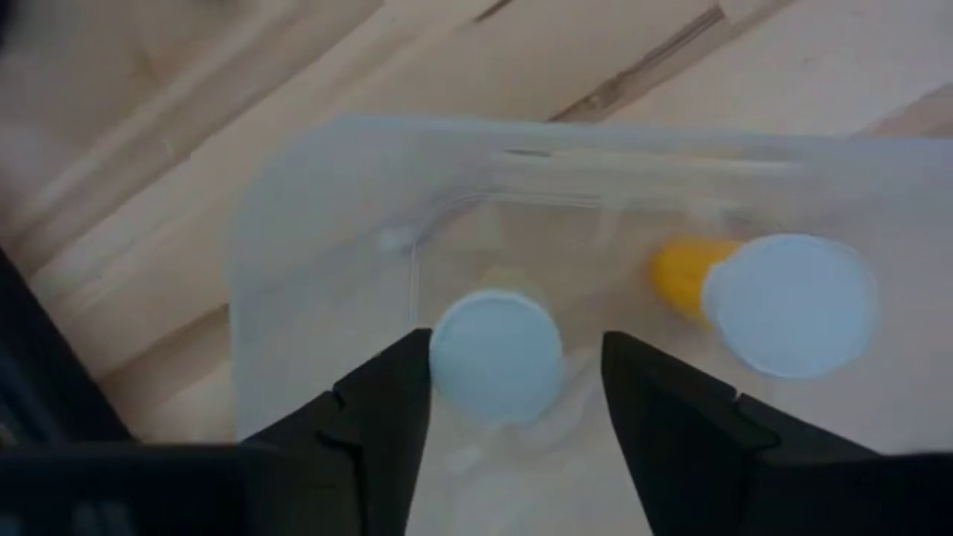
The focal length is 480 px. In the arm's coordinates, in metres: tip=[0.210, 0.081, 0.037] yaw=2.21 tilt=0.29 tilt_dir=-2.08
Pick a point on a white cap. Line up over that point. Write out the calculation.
White cap: at (789, 297)
Spot straight below the gripper: (524, 356)
Offset right in the image ≈ 0.047 m
Offset up in the image ≈ 0.018 m
Image right, in the arm's axes = (cos(yaw), sin(yaw)) = (cos(2.21), sin(2.21)) = (-0.597, 0.803)
Image up, in the arm's axes = (-sin(yaw), cos(yaw)) = (-0.803, -0.597)
Move = offset right · image right + offset up · image up = 0.047 · (-0.597, 0.803) + 0.018 · (-0.803, -0.597) = (-0.043, 0.027) m
Target = tip + move = (0.210, 0.081) + (-0.043, 0.027) = (0.167, 0.108) m
Length of the move = √((-0.043)² + 0.027²) = 0.051 m
Lined up before the move (within 0.02 m)? 0.051 ≥ 0.02, so no
